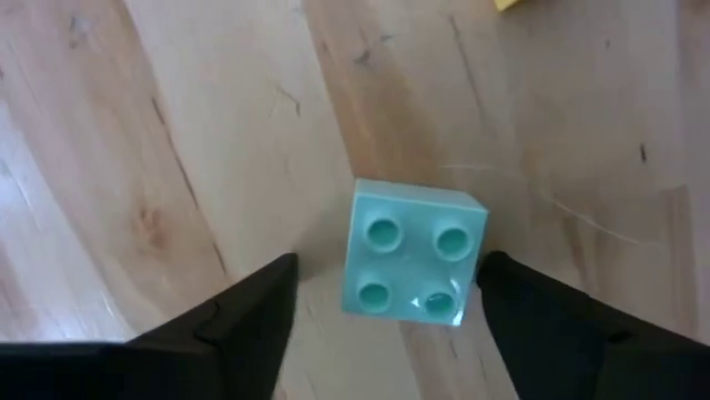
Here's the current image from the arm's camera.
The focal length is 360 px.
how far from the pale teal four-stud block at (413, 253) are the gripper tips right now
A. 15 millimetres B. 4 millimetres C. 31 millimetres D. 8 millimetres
C. 31 millimetres
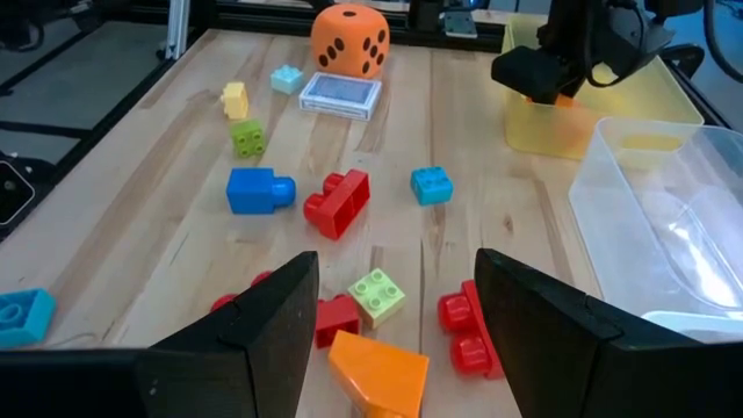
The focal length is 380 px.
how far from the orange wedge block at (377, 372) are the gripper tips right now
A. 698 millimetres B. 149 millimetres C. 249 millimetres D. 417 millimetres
B. 149 millimetres
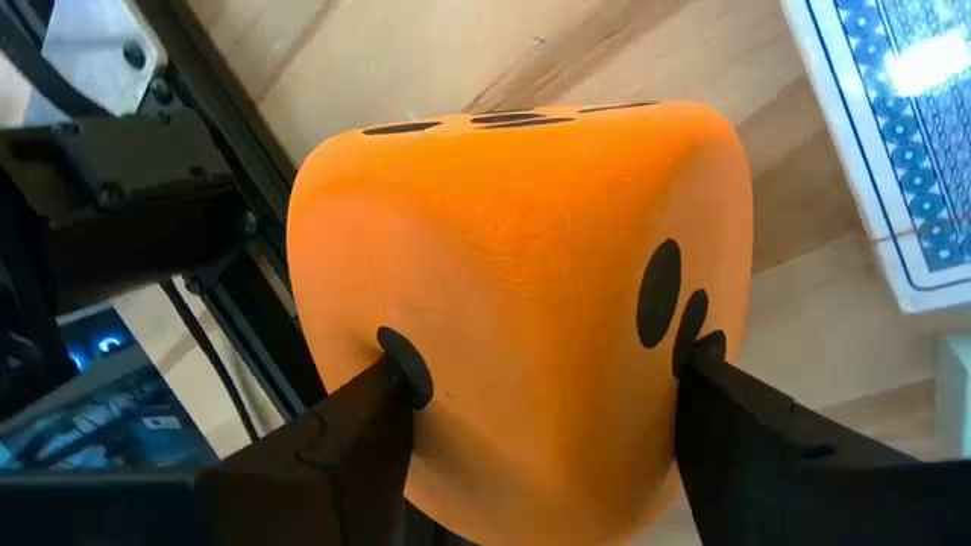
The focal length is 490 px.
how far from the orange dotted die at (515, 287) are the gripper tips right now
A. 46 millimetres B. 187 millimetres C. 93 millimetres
A. 46 millimetres
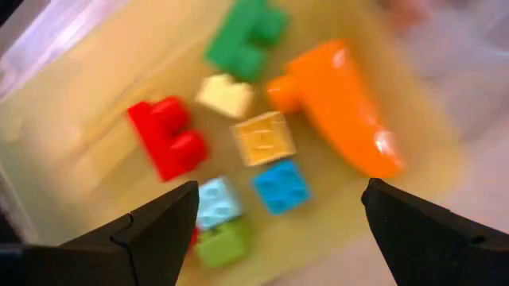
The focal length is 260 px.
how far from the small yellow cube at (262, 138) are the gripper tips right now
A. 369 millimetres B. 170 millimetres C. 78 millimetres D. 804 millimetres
C. 78 millimetres
